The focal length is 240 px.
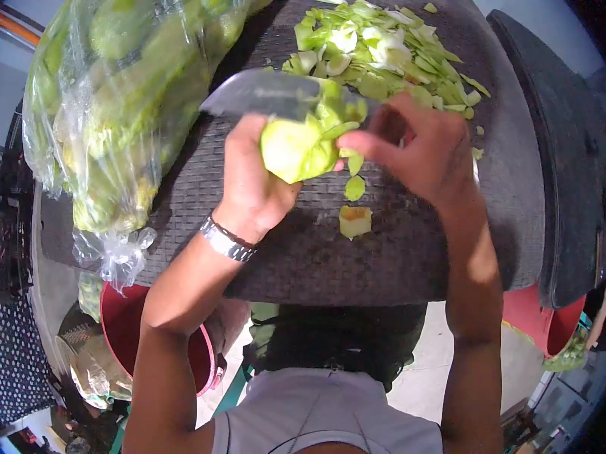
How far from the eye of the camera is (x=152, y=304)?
24.6 centimetres

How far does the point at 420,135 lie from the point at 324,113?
8.4 centimetres

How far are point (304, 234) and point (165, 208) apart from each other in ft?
0.699

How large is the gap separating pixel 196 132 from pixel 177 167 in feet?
0.203

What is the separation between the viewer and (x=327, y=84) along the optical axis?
0.573 ft

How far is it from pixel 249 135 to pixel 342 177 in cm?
14.9

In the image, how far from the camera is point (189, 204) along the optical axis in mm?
309

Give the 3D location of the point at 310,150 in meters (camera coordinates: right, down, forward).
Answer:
(0.007, -0.063, 0.185)

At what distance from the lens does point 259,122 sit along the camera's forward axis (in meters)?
0.183

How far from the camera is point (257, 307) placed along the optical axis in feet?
1.601

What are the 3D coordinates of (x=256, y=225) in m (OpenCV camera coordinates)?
(-0.045, -0.001, 0.228)

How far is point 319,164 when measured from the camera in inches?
7.67

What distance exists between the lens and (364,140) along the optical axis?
18.0cm

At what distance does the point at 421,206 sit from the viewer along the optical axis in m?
0.284

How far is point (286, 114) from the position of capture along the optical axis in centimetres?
16.8

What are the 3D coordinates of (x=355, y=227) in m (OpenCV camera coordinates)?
(0.066, 0.001, 0.291)
